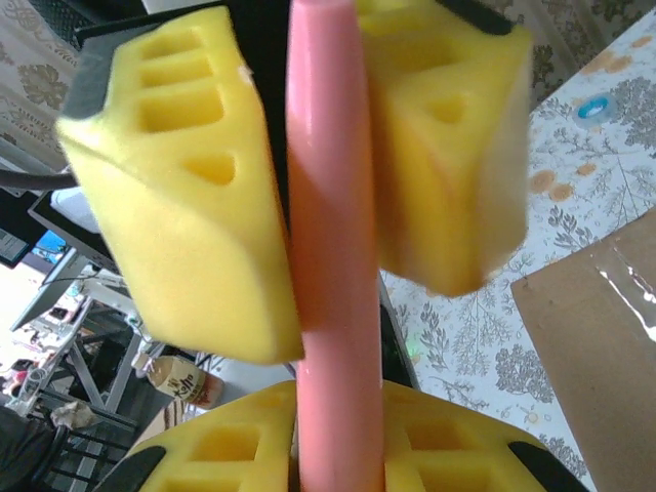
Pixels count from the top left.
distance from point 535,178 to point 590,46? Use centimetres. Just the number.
30.5

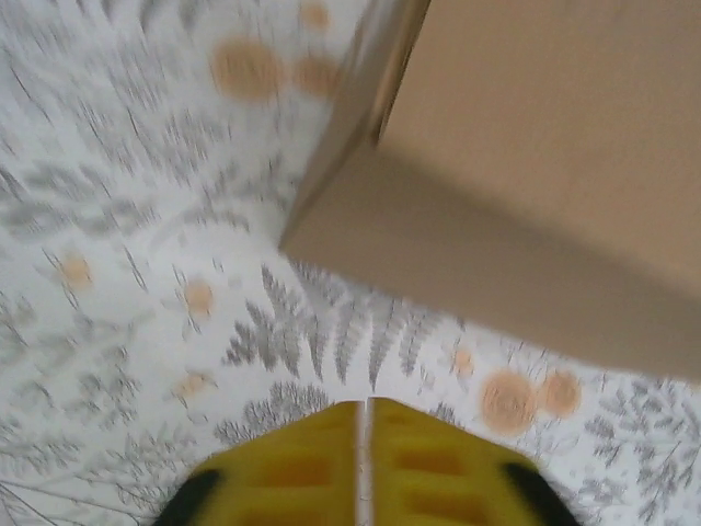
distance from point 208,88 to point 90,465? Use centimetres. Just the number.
19.9

